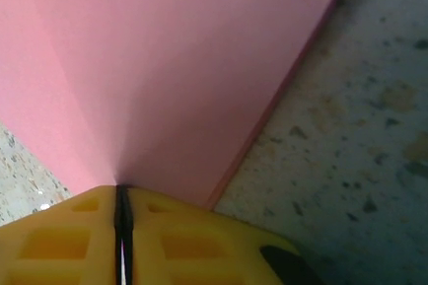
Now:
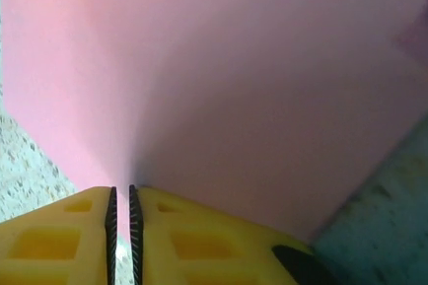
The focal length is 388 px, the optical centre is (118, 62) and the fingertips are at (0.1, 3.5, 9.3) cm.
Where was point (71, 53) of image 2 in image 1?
[25, 23]
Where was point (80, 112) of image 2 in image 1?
[35, 82]
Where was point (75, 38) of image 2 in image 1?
[28, 8]
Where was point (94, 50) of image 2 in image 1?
[47, 20]
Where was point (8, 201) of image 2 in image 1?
out of view
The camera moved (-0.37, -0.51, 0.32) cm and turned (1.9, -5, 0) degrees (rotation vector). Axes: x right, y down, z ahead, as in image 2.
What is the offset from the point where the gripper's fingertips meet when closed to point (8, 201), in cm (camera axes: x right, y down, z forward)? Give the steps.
In image 1: out of view, so can't triangulate
Estimated depth ≈ 17.0 cm
Right of the camera = (x - centre x) * depth / focal length = (8 - 118) * 17.0 / 388 = -4.8 cm
Down from the camera = (y - centre y) * depth / focal length = (201 - 62) * 17.0 / 388 = 6.1 cm
From the fingertips = (right, down, depth) - fingertips = (-4.8, 6.1, 17.0) - (0.1, 3.5, 9.3) = (-4.9, 2.6, 7.7) cm
Would the fingertips close on that exact spot? no
